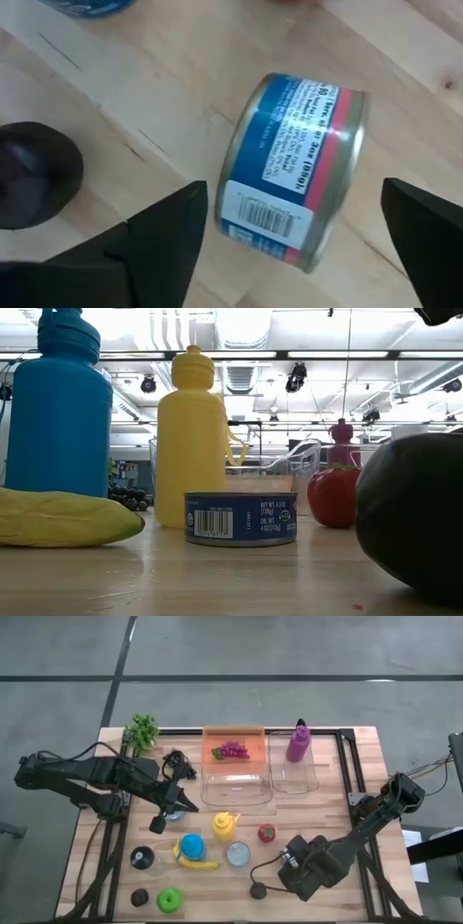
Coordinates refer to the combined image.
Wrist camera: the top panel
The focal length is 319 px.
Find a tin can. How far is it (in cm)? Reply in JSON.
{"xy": [288, 169], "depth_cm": 10.9}
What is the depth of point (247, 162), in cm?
11.2
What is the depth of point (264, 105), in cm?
11.8
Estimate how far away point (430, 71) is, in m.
0.184
